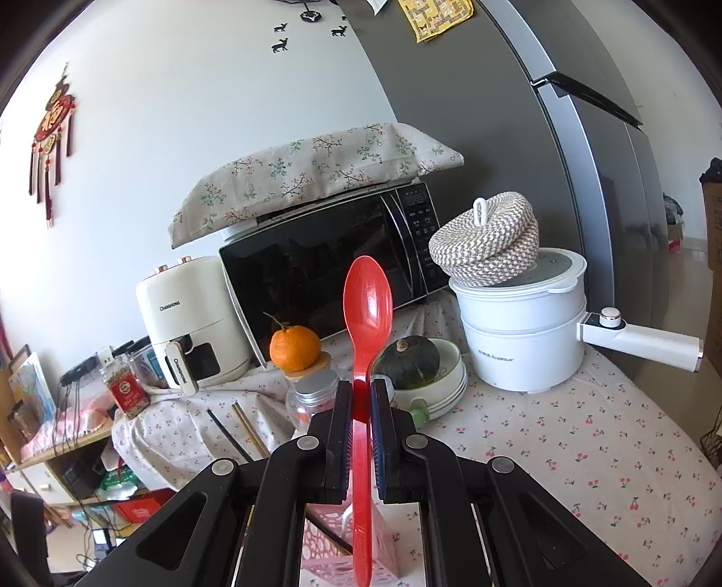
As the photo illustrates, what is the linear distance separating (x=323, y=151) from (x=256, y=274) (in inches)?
10.23

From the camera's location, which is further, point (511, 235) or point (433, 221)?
point (433, 221)

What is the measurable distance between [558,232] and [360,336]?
0.54 meters

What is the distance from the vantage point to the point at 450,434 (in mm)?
361

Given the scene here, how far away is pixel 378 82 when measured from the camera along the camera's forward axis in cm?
73.2

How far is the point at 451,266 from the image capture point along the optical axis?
34.5 centimetres

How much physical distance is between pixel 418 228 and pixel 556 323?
0.34 meters

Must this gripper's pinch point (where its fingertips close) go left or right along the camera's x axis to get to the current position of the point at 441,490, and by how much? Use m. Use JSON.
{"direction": "right", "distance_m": 0.018}

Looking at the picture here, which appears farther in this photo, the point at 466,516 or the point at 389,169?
the point at 389,169

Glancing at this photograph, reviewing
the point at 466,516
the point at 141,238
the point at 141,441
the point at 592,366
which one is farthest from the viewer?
the point at 141,238

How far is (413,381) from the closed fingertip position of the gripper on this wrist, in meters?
0.28

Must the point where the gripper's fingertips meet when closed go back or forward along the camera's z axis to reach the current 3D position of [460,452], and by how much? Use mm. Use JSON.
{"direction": "forward", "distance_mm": 195}

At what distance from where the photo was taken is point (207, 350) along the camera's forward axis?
528 millimetres

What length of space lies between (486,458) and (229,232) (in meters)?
0.54

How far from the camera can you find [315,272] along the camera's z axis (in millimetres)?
515

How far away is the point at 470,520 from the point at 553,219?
0.59 meters

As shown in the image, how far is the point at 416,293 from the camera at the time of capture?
58.1cm

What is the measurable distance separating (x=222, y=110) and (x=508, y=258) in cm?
93.6

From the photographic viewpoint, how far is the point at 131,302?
676 mm

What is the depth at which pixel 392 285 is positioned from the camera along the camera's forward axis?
0.57m

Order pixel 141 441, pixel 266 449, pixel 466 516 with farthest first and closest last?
pixel 141 441 > pixel 266 449 > pixel 466 516

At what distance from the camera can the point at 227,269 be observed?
45.7 cm

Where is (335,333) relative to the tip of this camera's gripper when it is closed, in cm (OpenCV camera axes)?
(-5.6, -0.5, 42.3)

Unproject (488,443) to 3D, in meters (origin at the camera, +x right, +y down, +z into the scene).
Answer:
(0.169, 0.168, 0.319)

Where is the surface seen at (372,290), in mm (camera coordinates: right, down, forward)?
(4, -13, 130)

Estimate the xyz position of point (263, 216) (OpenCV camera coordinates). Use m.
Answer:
(-0.182, -0.185, 0.462)

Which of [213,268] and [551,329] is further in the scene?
[213,268]
